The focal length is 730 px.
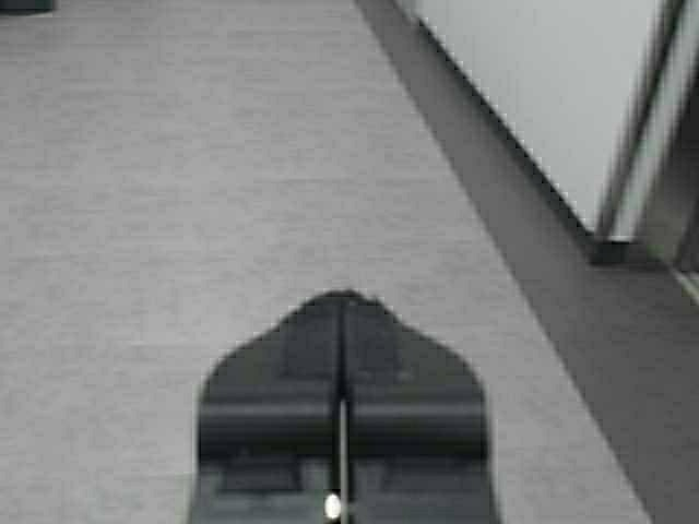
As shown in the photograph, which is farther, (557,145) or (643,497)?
(557,145)

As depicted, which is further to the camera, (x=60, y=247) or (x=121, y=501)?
(x=60, y=247)

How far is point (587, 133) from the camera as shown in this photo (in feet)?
5.814

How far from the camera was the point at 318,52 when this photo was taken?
281.7cm

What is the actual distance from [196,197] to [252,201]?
5.80 inches

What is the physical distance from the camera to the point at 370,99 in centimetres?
249.5

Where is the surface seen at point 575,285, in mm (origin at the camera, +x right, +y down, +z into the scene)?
(529, 3, 1712)

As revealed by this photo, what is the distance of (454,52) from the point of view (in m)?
2.623

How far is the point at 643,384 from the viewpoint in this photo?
146.3cm

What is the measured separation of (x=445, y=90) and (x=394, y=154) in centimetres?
57.7

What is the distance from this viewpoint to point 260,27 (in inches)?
118.01

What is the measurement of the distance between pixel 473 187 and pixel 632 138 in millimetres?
544

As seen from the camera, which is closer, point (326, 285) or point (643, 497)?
point (643, 497)

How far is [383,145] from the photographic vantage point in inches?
87.25

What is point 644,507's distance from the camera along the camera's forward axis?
3.835 feet

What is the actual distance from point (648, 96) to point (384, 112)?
3.425ft

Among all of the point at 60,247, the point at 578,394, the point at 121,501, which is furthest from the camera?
the point at 60,247

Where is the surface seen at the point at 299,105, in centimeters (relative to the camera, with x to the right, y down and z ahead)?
(-16.7, -59.2, 240.4)

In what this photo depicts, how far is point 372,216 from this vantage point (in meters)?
1.880

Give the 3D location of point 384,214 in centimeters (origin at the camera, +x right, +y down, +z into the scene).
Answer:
(9.0, -18.2, 189.5)

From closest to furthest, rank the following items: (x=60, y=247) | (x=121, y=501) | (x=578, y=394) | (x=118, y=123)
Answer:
(x=121, y=501) → (x=578, y=394) → (x=60, y=247) → (x=118, y=123)

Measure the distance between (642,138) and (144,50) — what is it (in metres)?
1.870

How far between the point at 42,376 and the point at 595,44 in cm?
140.9
